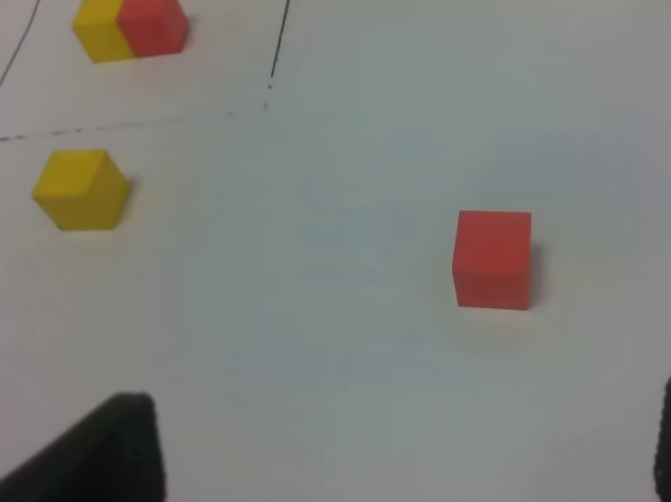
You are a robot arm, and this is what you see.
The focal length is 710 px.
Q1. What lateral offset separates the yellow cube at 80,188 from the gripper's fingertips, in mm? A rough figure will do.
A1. left by 195

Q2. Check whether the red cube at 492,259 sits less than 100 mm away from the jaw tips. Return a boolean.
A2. false

